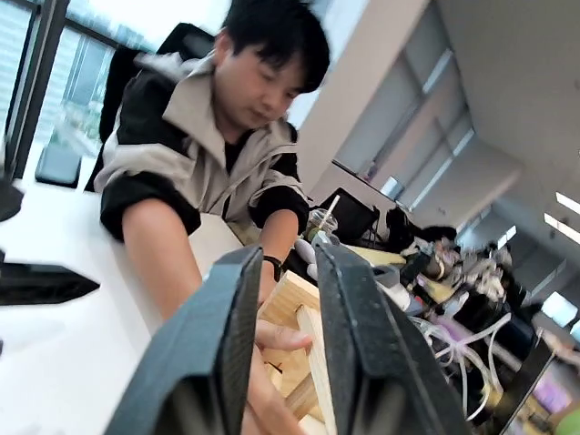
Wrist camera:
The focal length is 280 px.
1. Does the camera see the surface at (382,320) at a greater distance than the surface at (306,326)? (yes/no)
no
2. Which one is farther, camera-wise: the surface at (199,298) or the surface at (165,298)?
the surface at (165,298)
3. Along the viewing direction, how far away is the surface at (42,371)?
around 22.6 cm
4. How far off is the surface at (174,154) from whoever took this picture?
around 46.9 cm
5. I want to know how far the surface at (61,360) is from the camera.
around 24.2 cm
